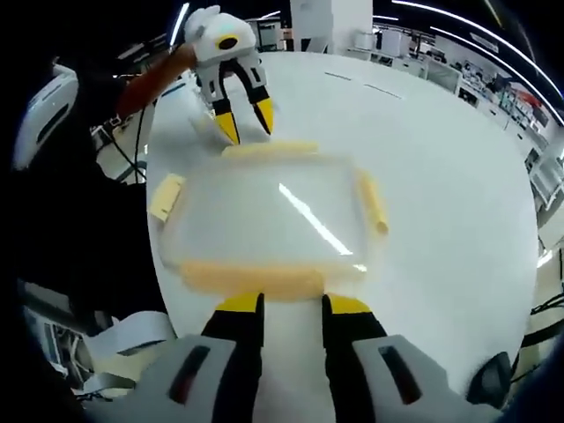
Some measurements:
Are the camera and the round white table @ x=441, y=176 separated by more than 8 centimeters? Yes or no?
yes
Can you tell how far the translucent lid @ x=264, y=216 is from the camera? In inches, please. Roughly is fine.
7 inches
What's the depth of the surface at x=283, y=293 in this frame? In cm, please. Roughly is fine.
13 centimeters
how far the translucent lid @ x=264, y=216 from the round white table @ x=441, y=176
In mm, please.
228 millimeters
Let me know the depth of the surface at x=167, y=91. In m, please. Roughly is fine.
0.83 meters
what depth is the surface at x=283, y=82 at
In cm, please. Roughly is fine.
44 centimeters
